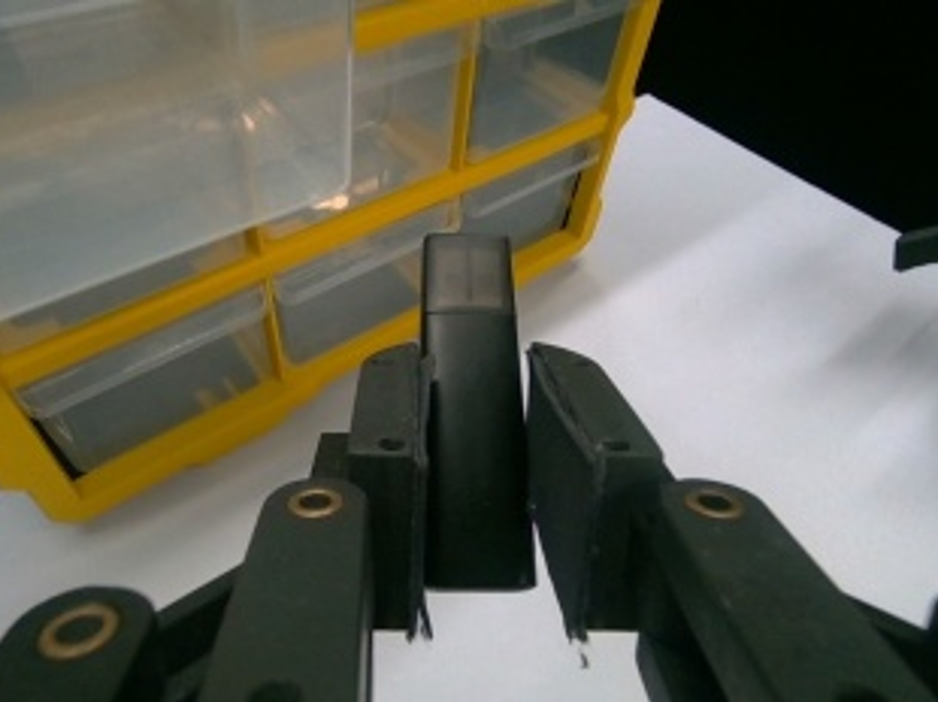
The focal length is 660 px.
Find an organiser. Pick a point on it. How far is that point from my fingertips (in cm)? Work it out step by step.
Where the fingertips would meet: pixel (463, 406), depth ~ 11.4 cm
Organiser: pixel (122, 397), depth ~ 31.6 cm
Ahead = object depth - fingertip depth = 31.6 - 11.4 = 20.2 cm
Right of the fingertips ~ -14.7 cm
Down from the fingertips ~ 0.9 cm
Straight-line distance = sqrt(ahead**2 + right**2 + down**2) = sqrt(20.2**2 + (-14.7)**2 + 0.9**2) = 25.0 cm
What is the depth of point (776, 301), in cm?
48.0
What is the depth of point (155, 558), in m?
0.33
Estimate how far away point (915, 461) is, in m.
0.39
